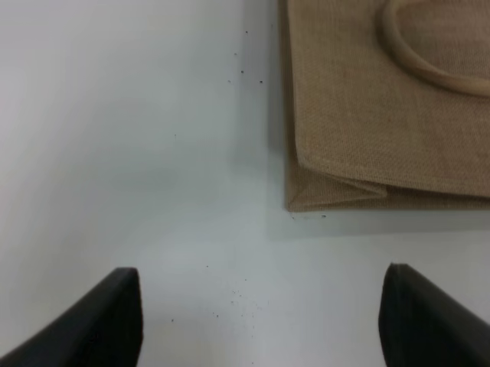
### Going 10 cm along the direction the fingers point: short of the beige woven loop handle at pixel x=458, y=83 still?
Yes.

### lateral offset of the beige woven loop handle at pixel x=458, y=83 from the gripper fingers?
Estimate: 18.9 cm to the right.

